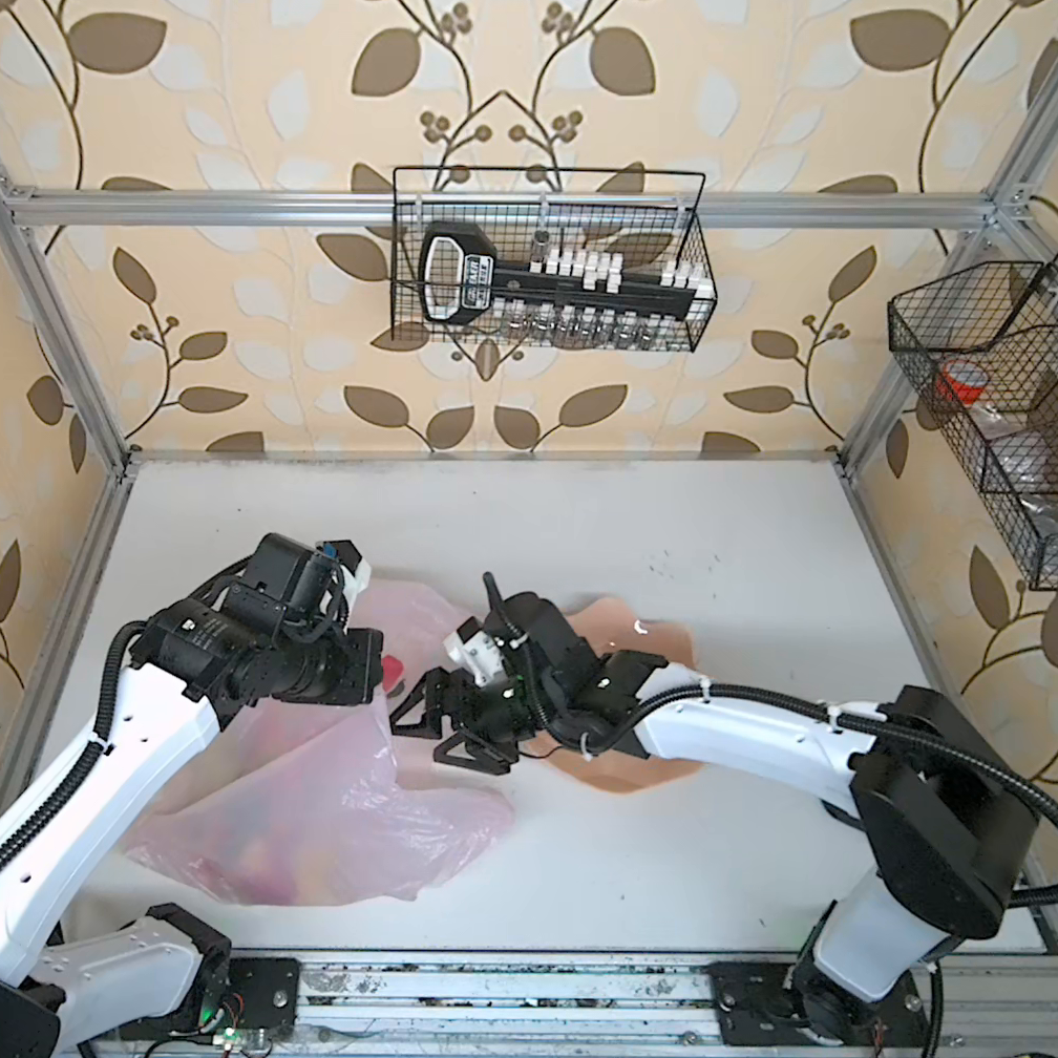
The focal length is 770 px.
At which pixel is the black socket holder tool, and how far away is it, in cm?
(462, 275), 85.2 cm
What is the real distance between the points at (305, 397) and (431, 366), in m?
0.203
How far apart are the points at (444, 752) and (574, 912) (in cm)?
23.2
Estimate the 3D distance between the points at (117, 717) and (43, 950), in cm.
12.9
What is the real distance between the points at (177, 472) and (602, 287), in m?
0.720
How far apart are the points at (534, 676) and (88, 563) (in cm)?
78.6
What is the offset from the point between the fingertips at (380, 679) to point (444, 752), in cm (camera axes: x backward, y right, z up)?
-6.1, 6.4, -8.9
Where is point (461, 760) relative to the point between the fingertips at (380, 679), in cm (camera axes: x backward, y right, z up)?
-4.1, 8.1, -9.2
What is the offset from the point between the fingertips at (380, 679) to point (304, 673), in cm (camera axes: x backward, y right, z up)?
14.1, -5.0, 3.1
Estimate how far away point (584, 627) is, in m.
1.002
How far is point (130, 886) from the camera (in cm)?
81.1
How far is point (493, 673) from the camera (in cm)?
78.5
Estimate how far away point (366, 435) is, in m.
1.234
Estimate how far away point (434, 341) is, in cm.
112.8
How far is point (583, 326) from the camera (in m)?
0.895
